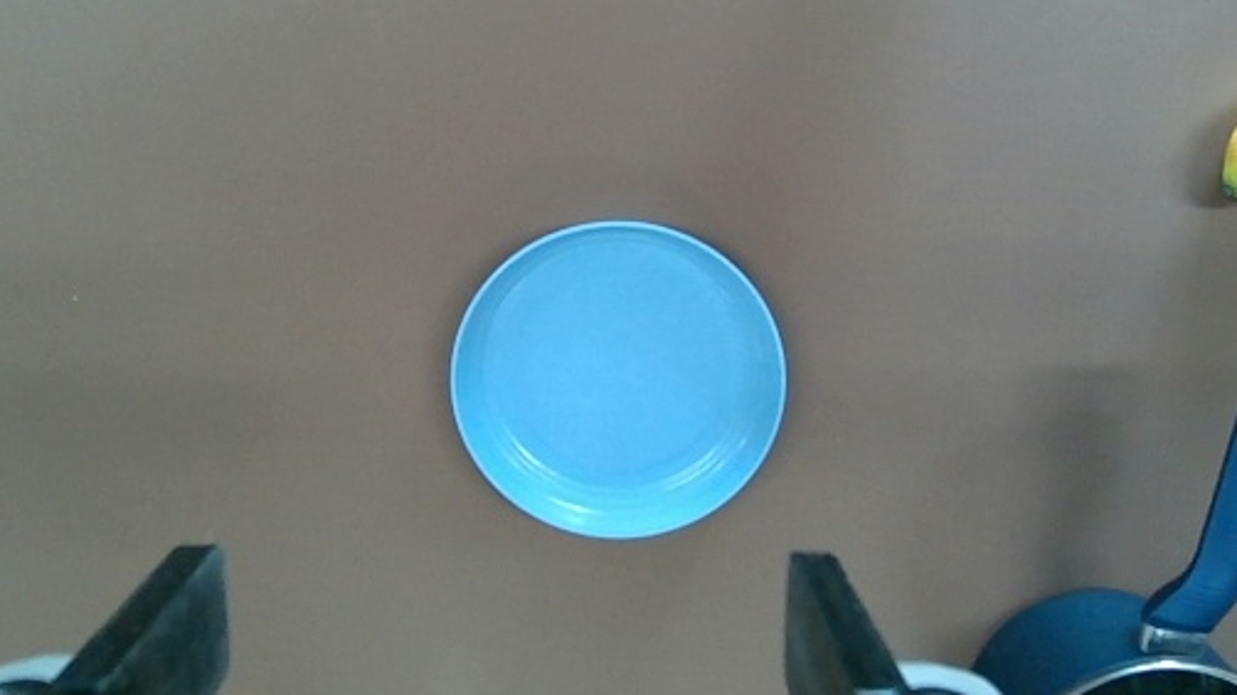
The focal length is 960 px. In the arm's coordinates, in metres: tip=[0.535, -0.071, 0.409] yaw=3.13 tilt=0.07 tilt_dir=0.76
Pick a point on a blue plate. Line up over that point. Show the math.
Blue plate: at (617, 361)
Going straight down, the gripper lands at: (588, 213)
Gap right in the image ≈ 0.017 m
Gap up in the image ≈ -0.091 m
Image right, in the arm's axes = (cos(yaw), sin(yaw)) = (cos(3.13), sin(3.13)) = (-1.000, 0.012)
Image up, in the arm's axes = (-sin(yaw), cos(yaw)) = (-0.012, -1.000)
Move = gap right × image right + gap up × image up = 0.017 × (-1.000, 0.012) + (-0.091) × (-0.012, -1.000) = (-0.016, 0.091) m
Target = tip + move = (0.535, -0.071) + (-0.016, 0.091) = (0.519, 0.020) m
Distance to move = √((-0.016)² + 0.091²) = 0.092 m
Lined up to begin with (within 0.02 m)? 0.092 ≥ 0.02, so no
